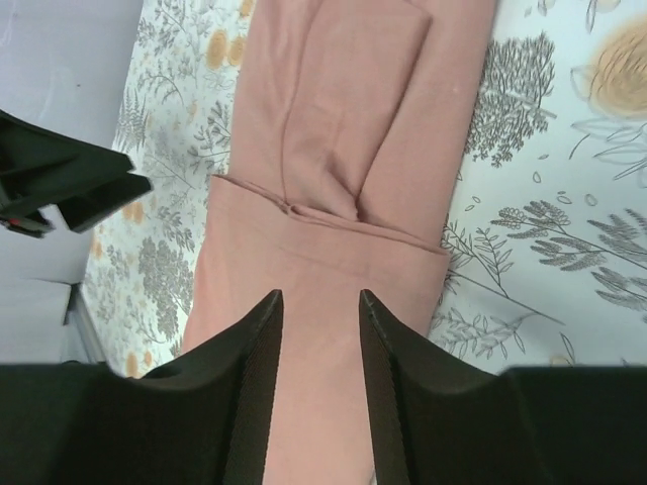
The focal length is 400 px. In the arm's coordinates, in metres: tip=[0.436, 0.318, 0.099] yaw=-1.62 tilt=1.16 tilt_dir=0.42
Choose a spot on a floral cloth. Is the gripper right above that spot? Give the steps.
Floral cloth: at (544, 237)
Going straight down, the gripper lands at: (439, 292)
Offset right in the picture ≈ 0.050 m
Offset up in the picture ≈ 0.025 m
Picture right, in the arm's axes = (cos(yaw), sin(yaw)) = (cos(-1.62), sin(-1.62)) = (-0.049, -0.999)
Picture up, in the arm's axes = (-sin(yaw), cos(yaw)) = (0.999, -0.049)
Move = offset right · picture right + offset up · picture up = 0.050 · (-0.049, -0.999) + 0.025 · (0.999, -0.049) = (0.023, -0.051) m
Target = tip + move = (0.436, 0.318) + (0.023, -0.051) = (0.459, 0.267) m
Length of the move = √(0.023² + (-0.051)²) = 0.056 m
Lined up (within 0.02 m)? 0.056 ≥ 0.02, so no
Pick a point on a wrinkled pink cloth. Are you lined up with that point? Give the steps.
Wrinkled pink cloth: at (356, 95)
Going straight down, the gripper lands at: (439, 292)
Offset right in the picture ≈ -0.045 m
Offset up in the picture ≈ 0.118 m
Picture right, in the arm's axes = (cos(yaw), sin(yaw)) = (cos(-1.62), sin(-1.62)) = (-0.049, -0.999)
Picture up, in the arm's axes = (-sin(yaw), cos(yaw)) = (0.999, -0.049)
Move = offset right · picture right + offset up · picture up = -0.045 · (-0.049, -0.999) + 0.118 · (0.999, -0.049) = (0.120, 0.039) m
Target = tip + move = (0.436, 0.318) + (0.120, 0.039) = (0.556, 0.357) m
Length of the move = √(0.120² + 0.039²) = 0.126 m
Lined up (within 0.02 m)? 0.126 ≥ 0.02, so no
